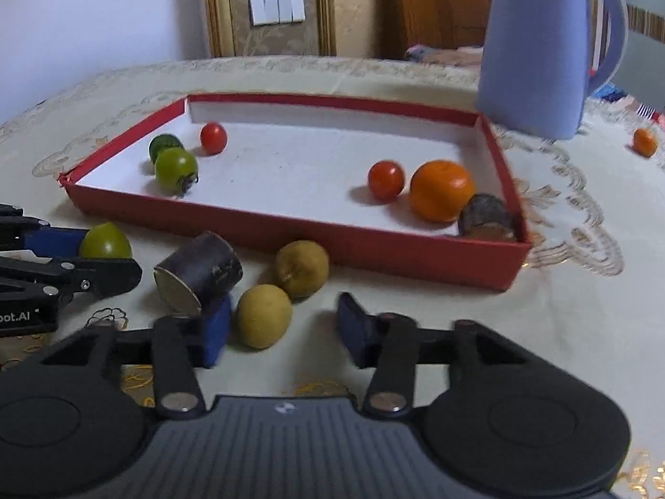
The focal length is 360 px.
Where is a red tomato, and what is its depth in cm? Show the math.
Pixel: (213, 134)
Endpoints: (213, 122), (213, 154)
Span in the image = 154 - 122 = 32 px
Real span ≈ 2.9 cm
Distance = focal length * real span / span in the image = 360 * 2.9 / 32 = 32.6 cm
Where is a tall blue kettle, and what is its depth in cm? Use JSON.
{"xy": [536, 82], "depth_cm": 30.7}
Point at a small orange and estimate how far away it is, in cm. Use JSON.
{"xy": [440, 185], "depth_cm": 20.4}
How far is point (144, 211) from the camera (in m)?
0.22
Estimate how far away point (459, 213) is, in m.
0.20
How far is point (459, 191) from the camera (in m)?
0.20
